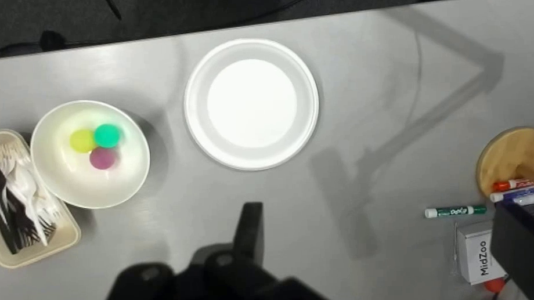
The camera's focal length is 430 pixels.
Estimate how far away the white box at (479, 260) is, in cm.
86.0
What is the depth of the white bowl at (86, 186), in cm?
67.9
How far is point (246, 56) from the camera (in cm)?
70.3
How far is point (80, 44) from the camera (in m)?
1.425
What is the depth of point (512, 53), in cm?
76.0
